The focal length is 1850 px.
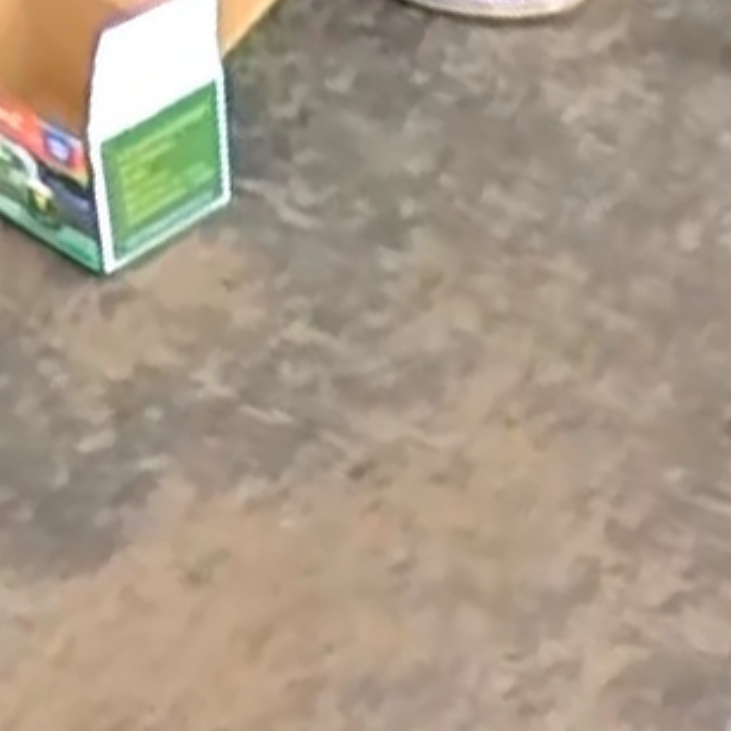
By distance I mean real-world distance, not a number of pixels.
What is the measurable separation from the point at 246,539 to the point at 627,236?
0.266 metres

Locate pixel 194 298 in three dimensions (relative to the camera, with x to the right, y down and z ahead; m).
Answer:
(-0.082, -0.032, 0.912)

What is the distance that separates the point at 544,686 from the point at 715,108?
15.85 inches

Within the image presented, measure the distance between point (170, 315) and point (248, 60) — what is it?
7.97 inches

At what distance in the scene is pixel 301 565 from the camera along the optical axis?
0.784 m

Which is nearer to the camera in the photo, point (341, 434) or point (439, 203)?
point (341, 434)

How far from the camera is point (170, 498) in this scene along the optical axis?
0.801m

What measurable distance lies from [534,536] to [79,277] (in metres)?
0.268

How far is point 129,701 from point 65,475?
125mm

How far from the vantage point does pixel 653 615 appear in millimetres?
754

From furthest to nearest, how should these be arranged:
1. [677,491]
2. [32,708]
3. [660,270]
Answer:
[660,270], [677,491], [32,708]

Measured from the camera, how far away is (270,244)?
934 mm

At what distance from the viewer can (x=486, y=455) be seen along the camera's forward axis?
82.3 cm

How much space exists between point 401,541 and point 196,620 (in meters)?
0.094

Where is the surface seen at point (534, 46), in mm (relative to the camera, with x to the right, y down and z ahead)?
(96, -179, 1054)

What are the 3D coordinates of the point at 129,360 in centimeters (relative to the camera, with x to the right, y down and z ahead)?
(-10.8, -0.2, 87.5)

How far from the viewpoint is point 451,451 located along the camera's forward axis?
82.6 centimetres

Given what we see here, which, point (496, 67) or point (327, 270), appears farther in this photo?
point (496, 67)

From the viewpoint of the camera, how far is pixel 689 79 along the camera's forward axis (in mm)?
1029

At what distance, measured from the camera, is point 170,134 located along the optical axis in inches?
35.04

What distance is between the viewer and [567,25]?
105.8 centimetres

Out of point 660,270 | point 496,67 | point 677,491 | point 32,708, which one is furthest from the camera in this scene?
point 496,67

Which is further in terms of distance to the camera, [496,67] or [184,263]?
[496,67]
